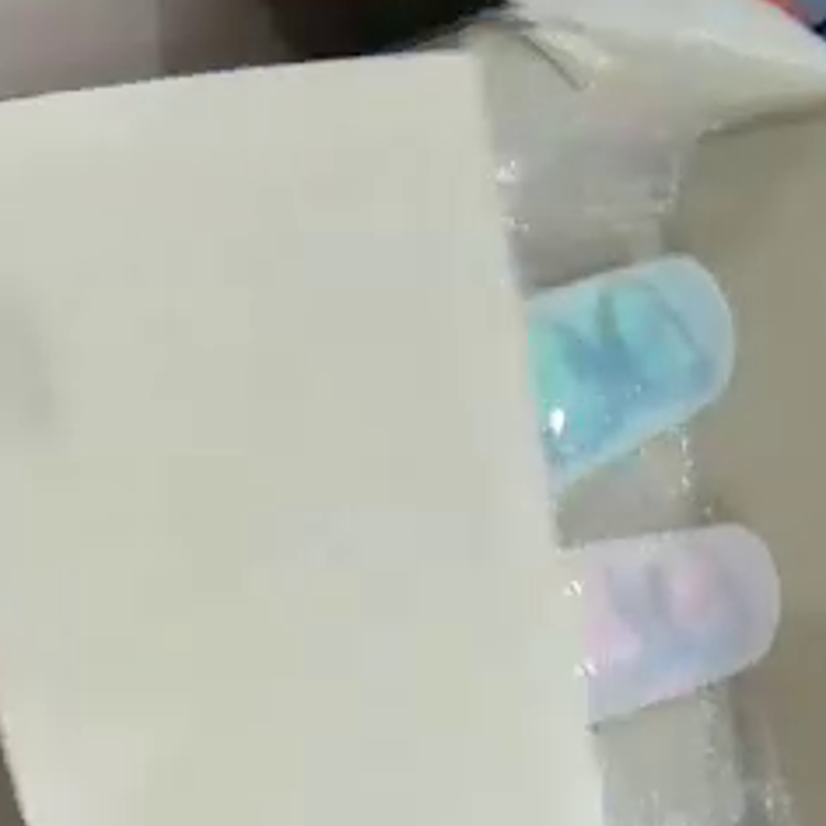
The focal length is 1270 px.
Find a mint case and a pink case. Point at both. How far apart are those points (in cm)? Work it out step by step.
Mint case: at (631, 358), depth ≈ 43.4 cm
Pink case: at (673, 621), depth ≈ 47.4 cm
Difference across the image ≈ 9.3 cm
Depth difference = 47.4 − 43.4 = 4.0 cm
Straight-line distance = √(difference across the image² + depth difference²) = √(9.3² + 4.0²) = 10.1 cm
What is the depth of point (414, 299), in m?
0.261
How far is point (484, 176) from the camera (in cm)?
26.7
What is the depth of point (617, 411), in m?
0.427
